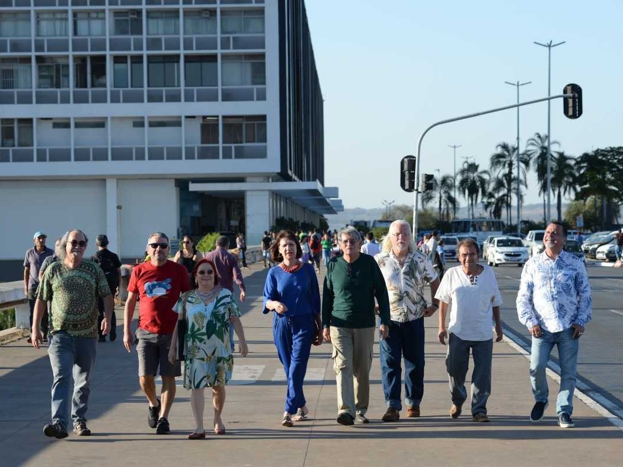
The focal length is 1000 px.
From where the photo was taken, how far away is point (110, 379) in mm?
12038

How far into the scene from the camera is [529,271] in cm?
900

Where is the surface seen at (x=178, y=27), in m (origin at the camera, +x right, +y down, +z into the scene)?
(-7.83, -12.13, 58.86)

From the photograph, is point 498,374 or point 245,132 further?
point 245,132

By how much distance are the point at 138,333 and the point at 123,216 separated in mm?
53026

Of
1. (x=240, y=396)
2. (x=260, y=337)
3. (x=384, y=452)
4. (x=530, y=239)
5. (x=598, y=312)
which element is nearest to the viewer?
(x=384, y=452)

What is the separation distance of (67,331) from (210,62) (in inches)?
2039

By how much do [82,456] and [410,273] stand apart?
3.39 m

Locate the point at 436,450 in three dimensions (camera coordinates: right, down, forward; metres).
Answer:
(0.97, 1.68, 7.78)

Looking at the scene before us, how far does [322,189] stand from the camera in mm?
72269

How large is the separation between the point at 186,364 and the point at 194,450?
81 centimetres

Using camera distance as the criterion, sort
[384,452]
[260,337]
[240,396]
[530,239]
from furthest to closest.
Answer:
[530,239], [260,337], [240,396], [384,452]

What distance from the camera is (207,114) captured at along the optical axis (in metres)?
58.5

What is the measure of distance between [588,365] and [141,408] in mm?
6318

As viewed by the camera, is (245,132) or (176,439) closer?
(176,439)

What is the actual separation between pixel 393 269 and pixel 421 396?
1.22 meters

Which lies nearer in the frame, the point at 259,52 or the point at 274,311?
the point at 274,311

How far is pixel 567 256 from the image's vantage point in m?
8.89

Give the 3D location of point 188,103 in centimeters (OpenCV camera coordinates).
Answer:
(-718, -763, 5866)

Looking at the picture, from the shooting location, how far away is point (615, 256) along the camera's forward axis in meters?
55.1

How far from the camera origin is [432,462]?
7.36m

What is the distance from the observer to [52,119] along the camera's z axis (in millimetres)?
59042

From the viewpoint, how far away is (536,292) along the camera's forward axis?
8.90m
